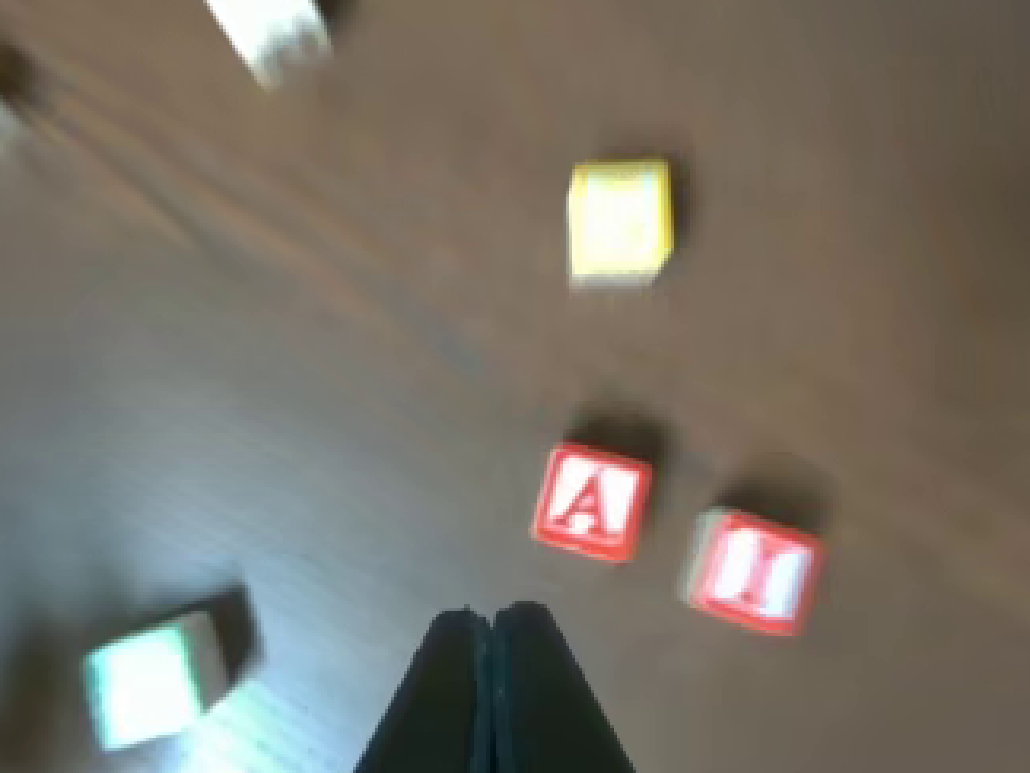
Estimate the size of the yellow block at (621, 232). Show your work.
Physical span ≈ 3.9 cm
Opposite edges: (621, 163), (621, 281)
Span in the image = 281 - 163 = 118 px
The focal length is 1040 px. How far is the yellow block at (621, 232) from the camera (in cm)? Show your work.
Distance = focal length × physical span / span in the image = 1040 × 3.9 / 118 = 34.4 cm
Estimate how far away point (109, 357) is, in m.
0.366
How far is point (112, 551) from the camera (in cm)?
35.7
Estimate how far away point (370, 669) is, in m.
0.348
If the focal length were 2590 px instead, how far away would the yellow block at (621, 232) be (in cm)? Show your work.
Distance = focal length × physical span / span in the image = 2590 × 3.9 / 118 = 85.6 cm
